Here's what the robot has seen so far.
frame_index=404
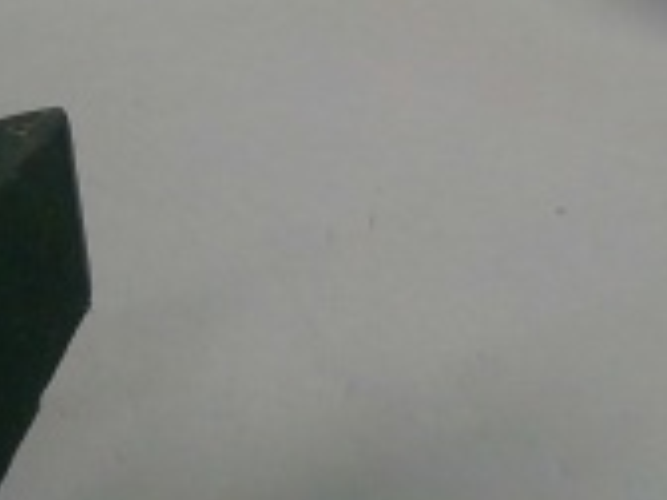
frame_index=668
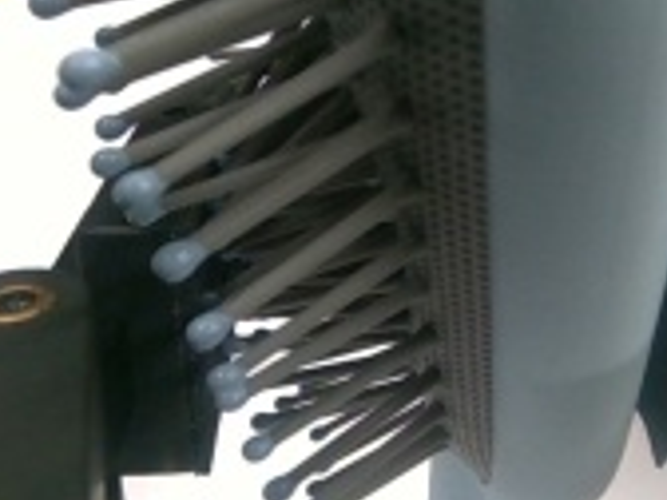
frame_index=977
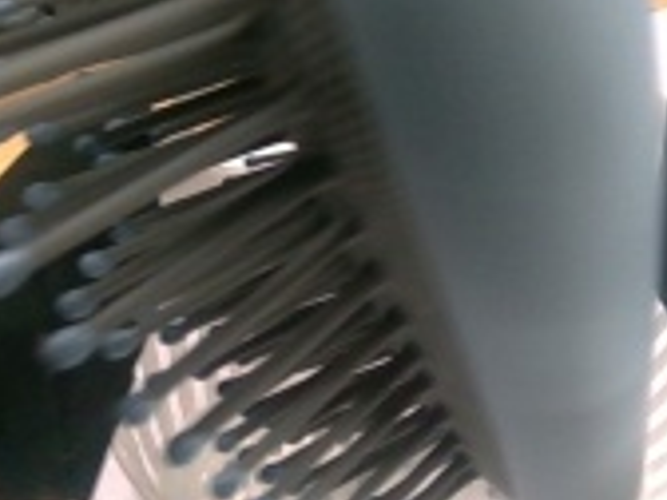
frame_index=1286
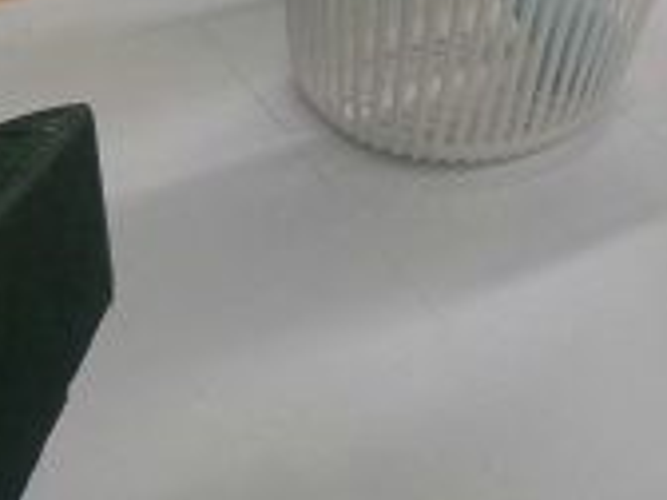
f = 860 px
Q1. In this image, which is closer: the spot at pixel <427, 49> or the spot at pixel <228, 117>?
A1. The spot at pixel <427, 49>.

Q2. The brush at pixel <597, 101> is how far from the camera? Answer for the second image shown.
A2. About 6.3 centimetres.

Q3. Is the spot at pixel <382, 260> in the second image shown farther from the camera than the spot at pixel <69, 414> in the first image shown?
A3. No.

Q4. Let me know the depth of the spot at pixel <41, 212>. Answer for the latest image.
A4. About 8.9 centimetres.

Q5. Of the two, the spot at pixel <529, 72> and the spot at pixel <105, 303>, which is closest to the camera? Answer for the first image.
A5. The spot at pixel <105, 303>.

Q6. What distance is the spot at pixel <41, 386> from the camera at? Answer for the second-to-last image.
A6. About 8.7 centimetres.

